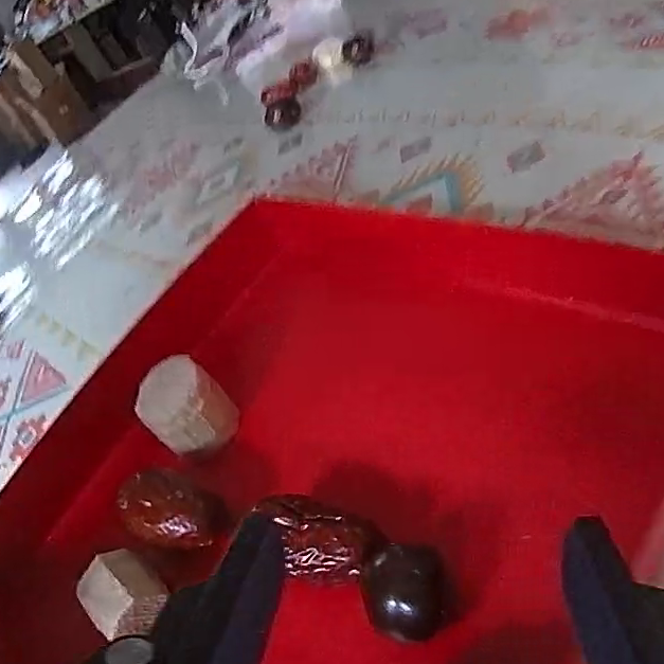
(1) If the red tray at x=472, y=390 were slid straight up to the top edge of the photo, would it still be in the right half?
Solution: Yes
(2) Which way must the camera pan, left or right, for the red tray at x=472, y=390 to arrive at the middle of the frame?
Solution: Right
